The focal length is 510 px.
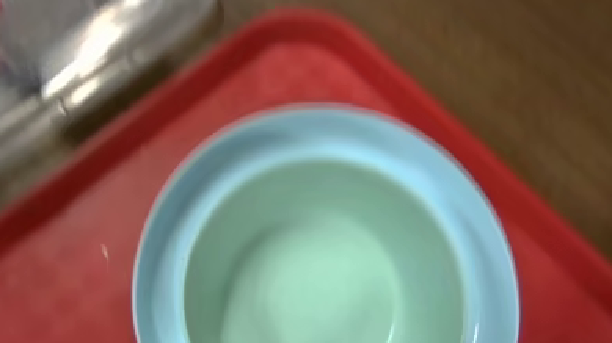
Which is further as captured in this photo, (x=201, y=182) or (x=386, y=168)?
(x=386, y=168)

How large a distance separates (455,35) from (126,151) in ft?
0.70

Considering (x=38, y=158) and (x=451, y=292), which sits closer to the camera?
(x=451, y=292)

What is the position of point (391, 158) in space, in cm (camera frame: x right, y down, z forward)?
(4.6, -0.6, 28.0)

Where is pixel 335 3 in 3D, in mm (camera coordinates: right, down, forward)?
(18, -105, 325)

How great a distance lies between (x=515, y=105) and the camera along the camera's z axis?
0.32m

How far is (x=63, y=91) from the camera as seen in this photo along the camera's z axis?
27.2cm

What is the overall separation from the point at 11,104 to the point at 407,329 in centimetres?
23.7

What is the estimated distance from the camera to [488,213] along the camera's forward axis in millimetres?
264

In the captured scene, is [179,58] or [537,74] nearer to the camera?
[179,58]

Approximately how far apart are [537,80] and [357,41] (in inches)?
4.73

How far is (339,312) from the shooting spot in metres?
0.25

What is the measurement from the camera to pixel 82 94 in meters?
0.27

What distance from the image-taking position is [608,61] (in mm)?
342

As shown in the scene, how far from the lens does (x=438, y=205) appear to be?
0.28 m

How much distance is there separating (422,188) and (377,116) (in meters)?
0.05

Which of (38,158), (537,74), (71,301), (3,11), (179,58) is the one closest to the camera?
(3,11)

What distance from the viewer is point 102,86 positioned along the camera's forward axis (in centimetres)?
27.7

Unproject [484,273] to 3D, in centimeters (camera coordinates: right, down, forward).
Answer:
(8.9, 5.2, 26.1)

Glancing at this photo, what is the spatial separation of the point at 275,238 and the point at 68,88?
14.1 centimetres

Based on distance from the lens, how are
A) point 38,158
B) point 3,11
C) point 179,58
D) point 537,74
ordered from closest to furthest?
point 3,11
point 38,158
point 179,58
point 537,74

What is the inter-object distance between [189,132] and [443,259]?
147mm

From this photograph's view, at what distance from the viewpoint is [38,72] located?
26.1 centimetres
